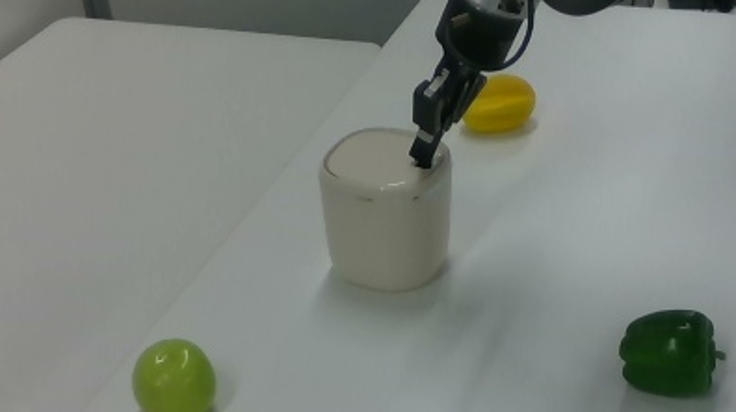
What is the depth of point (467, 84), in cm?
111.1
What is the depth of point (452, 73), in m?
1.092
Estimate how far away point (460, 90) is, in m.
1.116
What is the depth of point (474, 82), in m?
1.134
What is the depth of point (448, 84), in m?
1.097
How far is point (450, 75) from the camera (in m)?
1.092
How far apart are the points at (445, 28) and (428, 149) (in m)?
0.133
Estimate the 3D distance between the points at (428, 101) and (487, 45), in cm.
7.6
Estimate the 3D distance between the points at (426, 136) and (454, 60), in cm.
10.0
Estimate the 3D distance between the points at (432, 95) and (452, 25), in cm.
6.9
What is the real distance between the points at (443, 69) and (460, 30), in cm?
4.2
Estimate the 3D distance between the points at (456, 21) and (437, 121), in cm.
10.1
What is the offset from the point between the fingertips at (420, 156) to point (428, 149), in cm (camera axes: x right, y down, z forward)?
0.7, -0.6, -1.6
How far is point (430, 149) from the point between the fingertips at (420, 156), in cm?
2.0
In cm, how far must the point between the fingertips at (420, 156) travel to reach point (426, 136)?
2.9
